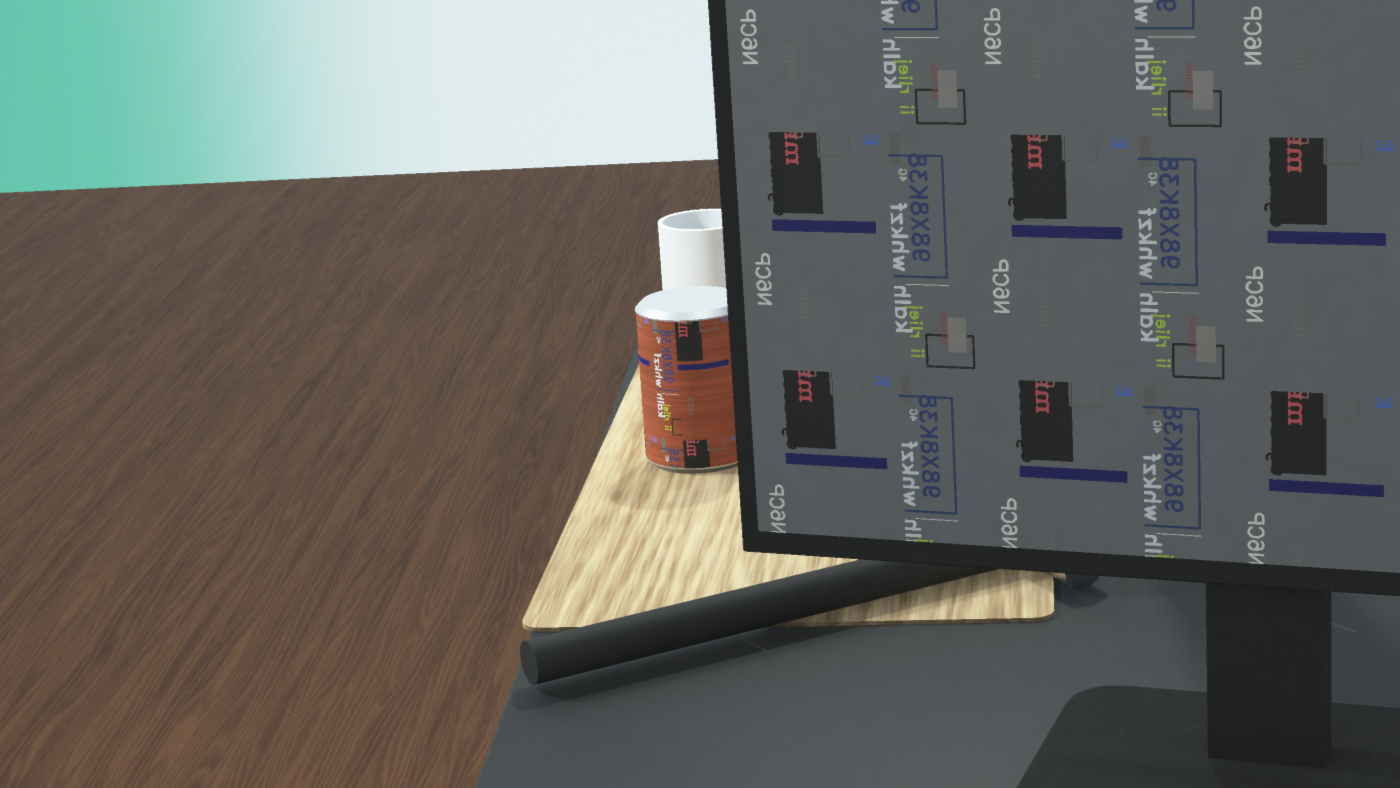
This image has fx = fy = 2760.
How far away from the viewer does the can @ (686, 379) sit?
1.79 metres

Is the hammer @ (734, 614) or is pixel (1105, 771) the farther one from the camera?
the hammer @ (734, 614)

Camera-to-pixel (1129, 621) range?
1.53 metres

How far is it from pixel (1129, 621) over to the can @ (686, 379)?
0.39 metres

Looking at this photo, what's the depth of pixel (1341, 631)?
1.49 metres

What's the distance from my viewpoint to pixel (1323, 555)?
1.27 metres

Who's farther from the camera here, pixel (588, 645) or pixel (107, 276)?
pixel (107, 276)

